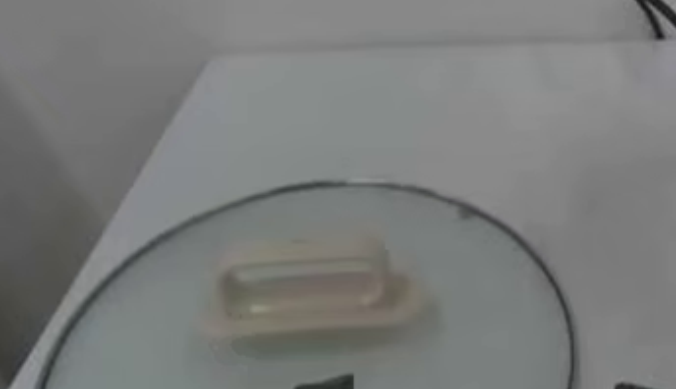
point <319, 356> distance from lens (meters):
0.342
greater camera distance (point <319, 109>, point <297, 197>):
point <319, 109>
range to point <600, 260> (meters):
0.376
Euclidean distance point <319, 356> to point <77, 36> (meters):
0.467
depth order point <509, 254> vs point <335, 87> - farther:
point <335, 87>
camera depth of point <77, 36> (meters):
0.673
